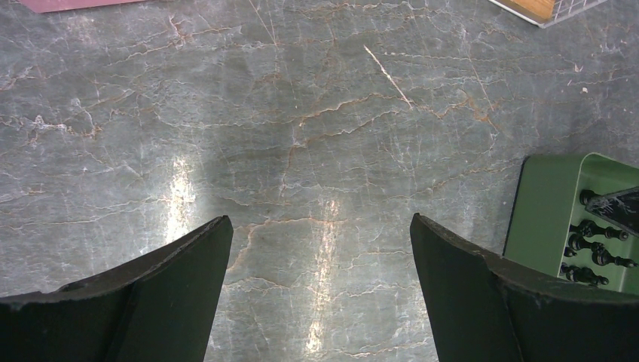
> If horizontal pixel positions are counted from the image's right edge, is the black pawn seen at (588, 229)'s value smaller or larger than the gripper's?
Smaller.
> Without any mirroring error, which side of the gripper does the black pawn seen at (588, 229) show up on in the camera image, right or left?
Right.
